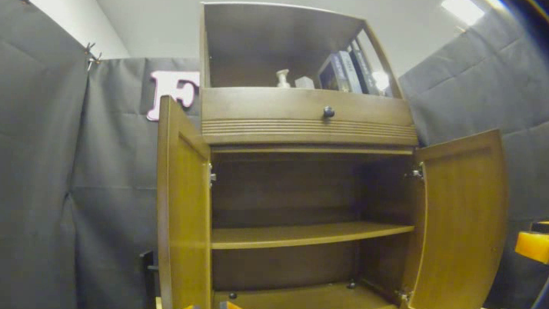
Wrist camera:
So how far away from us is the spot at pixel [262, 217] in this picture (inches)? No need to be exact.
Approx. 34 inches

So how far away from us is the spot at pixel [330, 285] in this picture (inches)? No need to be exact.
Approx. 33 inches

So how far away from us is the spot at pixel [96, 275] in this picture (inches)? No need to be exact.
Approx. 29 inches

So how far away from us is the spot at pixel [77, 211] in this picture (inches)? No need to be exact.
Approx. 31 inches

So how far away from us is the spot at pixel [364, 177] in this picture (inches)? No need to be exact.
Approx. 36 inches

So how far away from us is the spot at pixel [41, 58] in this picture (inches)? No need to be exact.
Approx. 27 inches

